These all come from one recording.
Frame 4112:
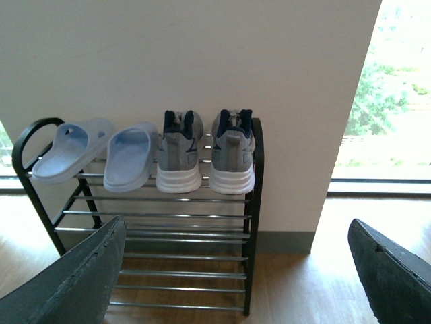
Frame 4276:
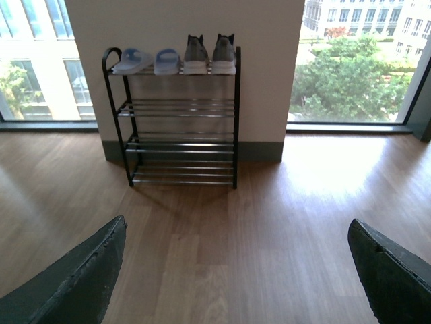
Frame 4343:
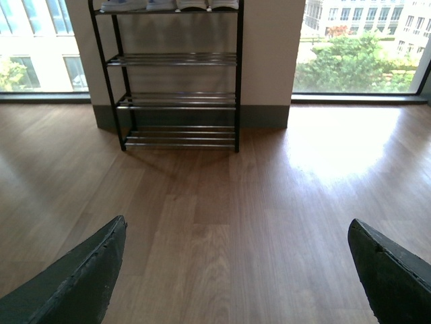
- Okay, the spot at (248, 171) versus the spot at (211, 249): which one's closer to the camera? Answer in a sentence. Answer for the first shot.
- I'd say the spot at (248, 171).
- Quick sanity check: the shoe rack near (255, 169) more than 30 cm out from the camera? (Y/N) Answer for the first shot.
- Y
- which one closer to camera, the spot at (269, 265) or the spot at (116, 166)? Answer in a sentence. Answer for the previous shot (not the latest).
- It's the spot at (269, 265).
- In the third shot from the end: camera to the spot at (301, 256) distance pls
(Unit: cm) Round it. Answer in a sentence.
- That's 99 cm.
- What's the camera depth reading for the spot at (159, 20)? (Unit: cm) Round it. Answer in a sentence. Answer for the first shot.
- Its depth is about 49 cm.
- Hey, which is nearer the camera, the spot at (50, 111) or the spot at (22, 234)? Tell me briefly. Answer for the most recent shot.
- Looks like the spot at (22, 234).
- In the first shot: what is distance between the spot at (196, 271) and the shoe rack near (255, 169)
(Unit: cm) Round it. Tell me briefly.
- roughly 63 cm
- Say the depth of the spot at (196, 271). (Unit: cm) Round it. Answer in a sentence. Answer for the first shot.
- It's about 95 cm away.
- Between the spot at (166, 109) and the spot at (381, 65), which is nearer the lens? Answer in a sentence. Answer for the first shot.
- That's the spot at (166, 109).
